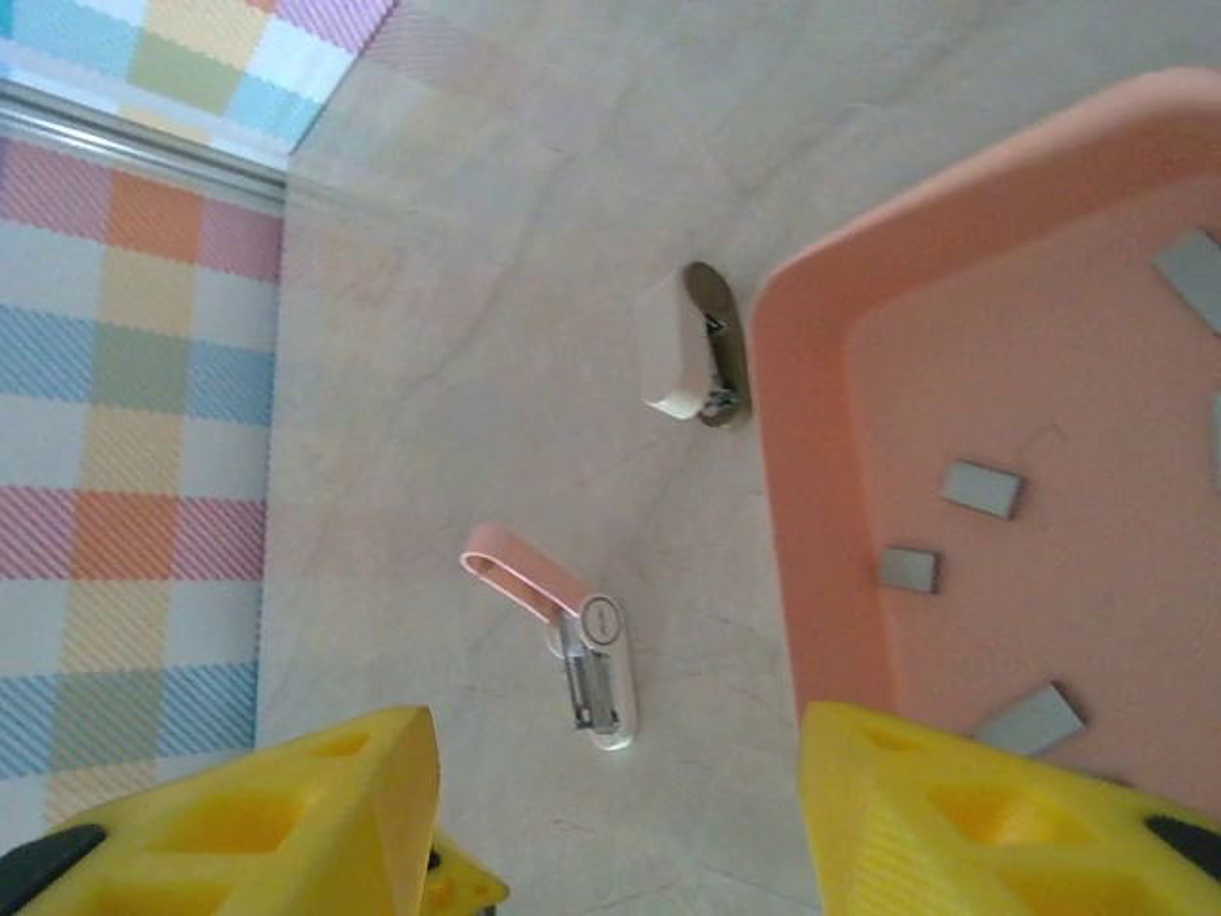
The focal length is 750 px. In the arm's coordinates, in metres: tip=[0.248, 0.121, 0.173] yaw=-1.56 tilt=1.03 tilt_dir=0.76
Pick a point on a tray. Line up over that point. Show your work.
Tray: pixel (842, 365)
Where the gripper would land: (1078, 676)
Error right in the image ≈ -0.059 m
Error up in the image ≈ 0.103 m
Image right, in the arm's axes = (cos(yaw), sin(yaw)) = (cos(-1.56), sin(-1.56)) = (0.011, -1.000)
Image up, in the arm's axes = (-sin(yaw), cos(yaw)) = (1.000, 0.011)
Move = error right · image right + error up · image up = -0.059 · (0.011, -1.000) + 0.103 · (1.000, 0.011) = (0.102, 0.060) m
New position = tip + move = (0.248, 0.121) + (0.102, 0.060) = (0.350, 0.181) m
Distance to move = √(0.102² + 0.060²) = 0.118 m
Lined up before moving (within 0.02 m)? 0.118 ≥ 0.02, so no
